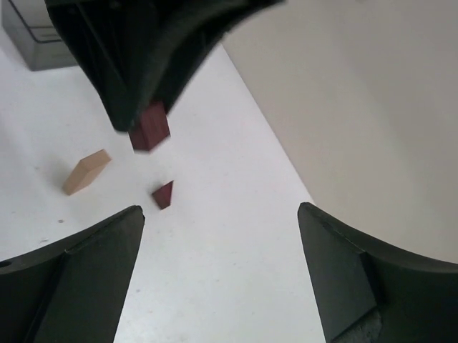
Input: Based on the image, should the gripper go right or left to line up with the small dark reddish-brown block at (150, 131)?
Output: left
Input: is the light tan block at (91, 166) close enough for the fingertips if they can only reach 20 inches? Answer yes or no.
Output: yes
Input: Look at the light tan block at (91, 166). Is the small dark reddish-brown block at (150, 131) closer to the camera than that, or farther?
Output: closer
